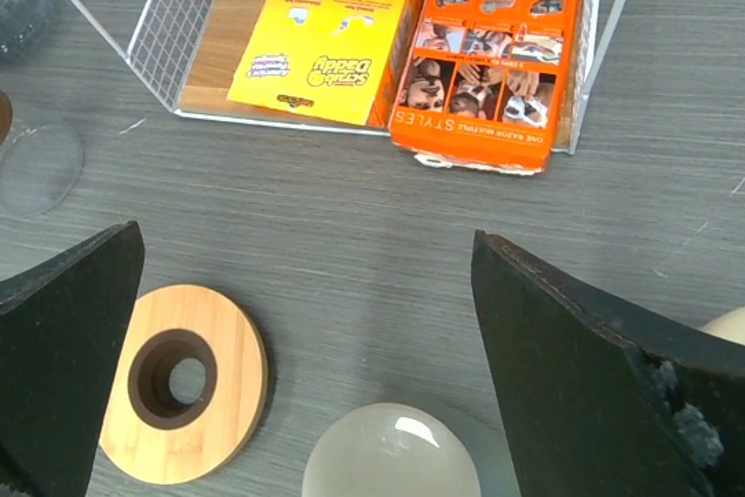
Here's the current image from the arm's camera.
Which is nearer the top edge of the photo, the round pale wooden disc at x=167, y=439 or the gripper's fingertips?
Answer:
the gripper's fingertips
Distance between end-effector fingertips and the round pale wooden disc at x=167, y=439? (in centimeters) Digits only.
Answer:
26.8
